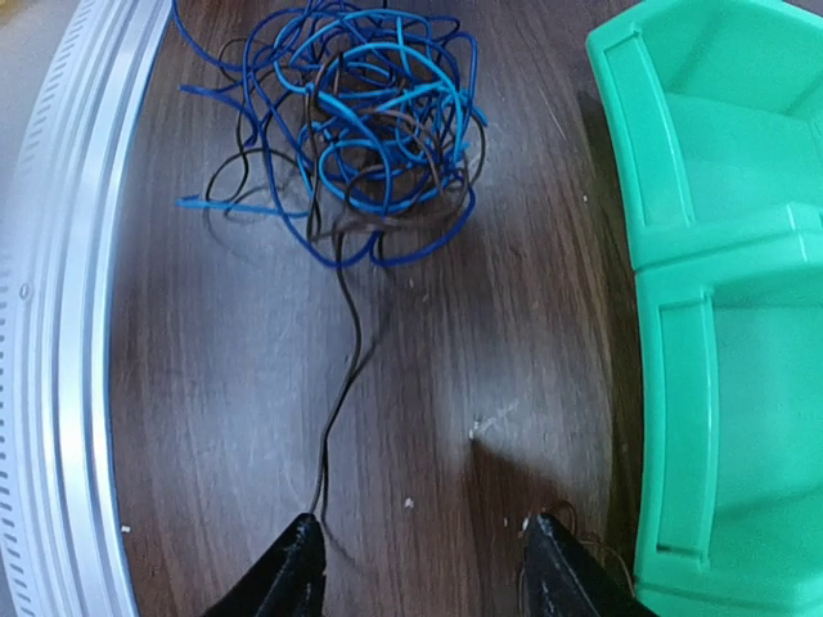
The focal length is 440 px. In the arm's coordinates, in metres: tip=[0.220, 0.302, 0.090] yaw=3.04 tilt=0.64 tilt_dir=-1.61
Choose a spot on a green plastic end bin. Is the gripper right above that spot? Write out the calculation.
Green plastic end bin: at (710, 84)
Spot straight below the gripper: (433, 481)
Gap right in the image ≈ 0.157 m
Gap up in the image ≈ 0.188 m
Image right, in the arm's axes = (cos(yaw), sin(yaw)) = (cos(3.04), sin(3.04)) = (-0.995, 0.101)
Image up, in the arm's axes = (-sin(yaw), cos(yaw)) = (-0.101, -0.995)
Move = gap right · image right + gap up · image up = 0.157 · (-0.995, 0.101) + 0.188 · (-0.101, -0.995) = (-0.175, -0.171) m
Goal = tip + move = (0.220, 0.302) + (-0.175, -0.171) = (0.045, 0.131) m
Distance to move = √((-0.175)² + (-0.171)²) = 0.245 m
Lined up (within 0.02 m)? 0.245 ≥ 0.02, so no
